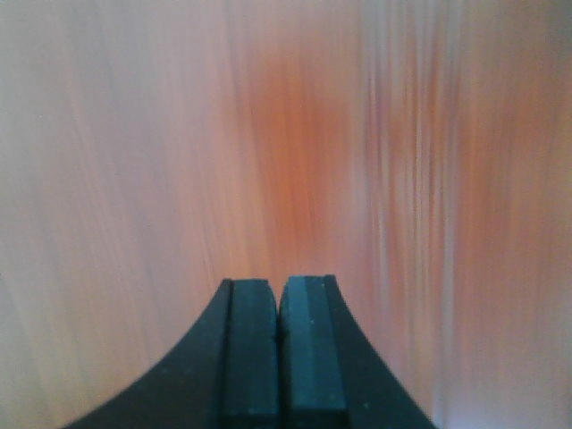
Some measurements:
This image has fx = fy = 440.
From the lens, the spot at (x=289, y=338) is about 83 mm away.
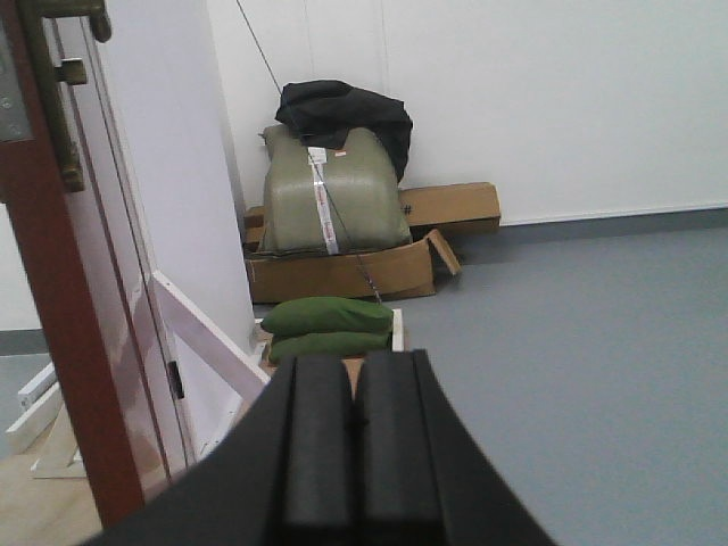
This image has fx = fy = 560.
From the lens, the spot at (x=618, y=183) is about 2824 mm away.
